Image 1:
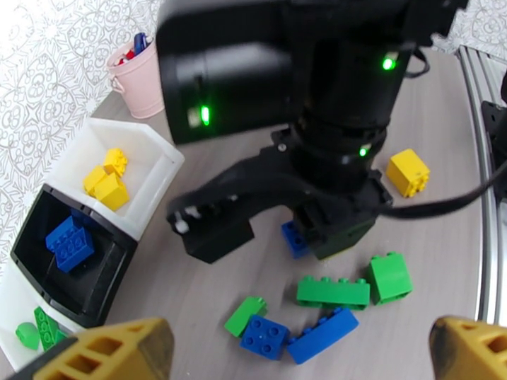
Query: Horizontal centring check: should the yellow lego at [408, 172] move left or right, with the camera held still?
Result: Left.
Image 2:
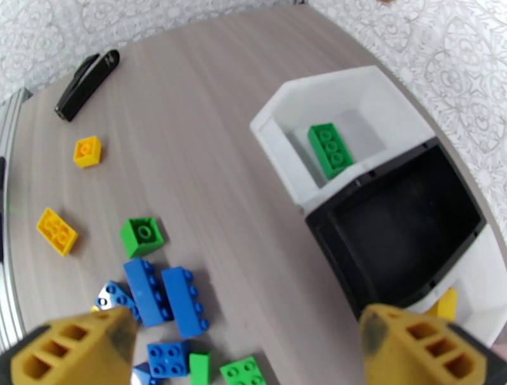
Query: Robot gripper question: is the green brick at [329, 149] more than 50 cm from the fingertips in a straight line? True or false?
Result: False.
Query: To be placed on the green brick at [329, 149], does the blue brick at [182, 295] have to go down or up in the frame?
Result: Up.
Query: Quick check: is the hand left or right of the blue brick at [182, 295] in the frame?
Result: Right.
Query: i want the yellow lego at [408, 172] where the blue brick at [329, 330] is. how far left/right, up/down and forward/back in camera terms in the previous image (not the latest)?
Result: 9.4 cm to the left, 13.9 cm down, 7.7 cm back.
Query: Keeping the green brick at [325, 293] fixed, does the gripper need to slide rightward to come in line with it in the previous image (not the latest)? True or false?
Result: True.
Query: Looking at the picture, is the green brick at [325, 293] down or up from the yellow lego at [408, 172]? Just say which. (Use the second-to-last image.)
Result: Down.
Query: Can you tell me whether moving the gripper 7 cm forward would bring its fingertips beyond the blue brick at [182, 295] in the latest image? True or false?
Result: False.
